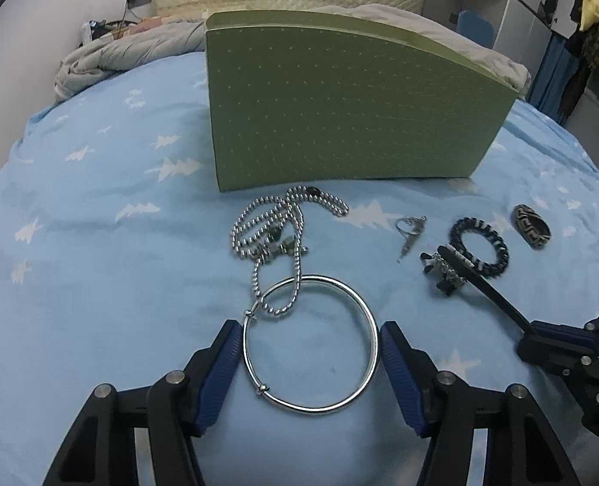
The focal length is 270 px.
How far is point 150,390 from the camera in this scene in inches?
2.57

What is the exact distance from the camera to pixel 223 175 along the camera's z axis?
162mm

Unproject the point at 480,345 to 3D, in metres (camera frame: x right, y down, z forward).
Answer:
(0.101, 0.056, 0.116)

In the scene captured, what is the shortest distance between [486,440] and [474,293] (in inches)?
3.58

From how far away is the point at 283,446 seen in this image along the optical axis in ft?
0.287

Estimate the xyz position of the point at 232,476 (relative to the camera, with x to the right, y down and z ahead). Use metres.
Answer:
(-0.029, 0.096, 0.076)

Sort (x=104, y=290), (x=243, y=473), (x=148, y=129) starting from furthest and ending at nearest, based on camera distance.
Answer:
(x=148, y=129)
(x=104, y=290)
(x=243, y=473)

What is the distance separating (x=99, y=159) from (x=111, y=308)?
180 mm

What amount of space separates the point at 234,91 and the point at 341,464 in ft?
0.601

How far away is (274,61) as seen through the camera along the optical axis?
0.369 ft

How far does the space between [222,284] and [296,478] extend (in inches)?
4.00

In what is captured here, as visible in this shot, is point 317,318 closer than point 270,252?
Yes

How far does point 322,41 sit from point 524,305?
0.209 meters

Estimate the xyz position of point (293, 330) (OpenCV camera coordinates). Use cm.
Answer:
(-0.3, 4.2, 12.3)

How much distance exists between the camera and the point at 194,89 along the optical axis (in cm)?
30.5

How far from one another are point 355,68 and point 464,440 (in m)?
0.171

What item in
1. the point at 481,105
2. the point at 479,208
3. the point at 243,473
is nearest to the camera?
the point at 243,473

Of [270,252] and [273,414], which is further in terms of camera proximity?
[270,252]

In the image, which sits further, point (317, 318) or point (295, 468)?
point (317, 318)

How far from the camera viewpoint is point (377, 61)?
123 mm

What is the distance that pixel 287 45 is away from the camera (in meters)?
0.107

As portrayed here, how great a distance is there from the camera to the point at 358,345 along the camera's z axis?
0.119m

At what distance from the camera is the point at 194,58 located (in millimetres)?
427
